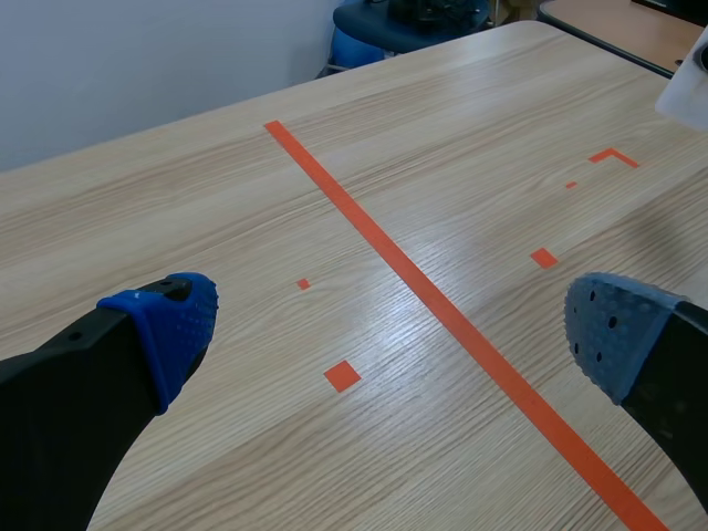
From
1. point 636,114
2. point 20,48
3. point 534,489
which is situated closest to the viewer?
point 534,489

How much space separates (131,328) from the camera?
8.4 cm

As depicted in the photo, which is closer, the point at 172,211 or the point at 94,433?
the point at 94,433

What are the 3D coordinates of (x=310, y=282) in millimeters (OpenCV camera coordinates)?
(-38, 7, 353)

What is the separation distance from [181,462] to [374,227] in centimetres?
23.5

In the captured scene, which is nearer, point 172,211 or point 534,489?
point 534,489

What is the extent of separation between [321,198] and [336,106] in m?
0.15

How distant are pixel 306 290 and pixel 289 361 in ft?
0.20

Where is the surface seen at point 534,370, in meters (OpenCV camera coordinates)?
(0.127, 0.070, 0.312)

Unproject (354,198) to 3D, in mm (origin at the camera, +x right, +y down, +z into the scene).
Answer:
(-3, -71, 410)

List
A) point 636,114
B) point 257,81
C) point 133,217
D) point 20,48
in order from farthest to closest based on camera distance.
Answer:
point 257,81, point 20,48, point 636,114, point 133,217

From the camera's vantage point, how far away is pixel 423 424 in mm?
288

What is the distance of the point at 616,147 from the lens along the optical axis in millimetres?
462

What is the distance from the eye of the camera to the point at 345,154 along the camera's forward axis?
44.6cm

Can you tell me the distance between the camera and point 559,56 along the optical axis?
56.7 cm

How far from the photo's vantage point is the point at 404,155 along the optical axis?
1.465 ft

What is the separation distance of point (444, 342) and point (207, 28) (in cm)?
105.5

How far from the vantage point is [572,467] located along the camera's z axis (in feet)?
0.90

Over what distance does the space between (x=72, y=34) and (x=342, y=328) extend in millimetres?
871

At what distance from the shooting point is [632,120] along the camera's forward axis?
1.614ft

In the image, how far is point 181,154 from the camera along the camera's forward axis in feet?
1.45

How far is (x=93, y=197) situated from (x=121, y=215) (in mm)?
40

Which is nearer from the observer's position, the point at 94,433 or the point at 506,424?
the point at 94,433
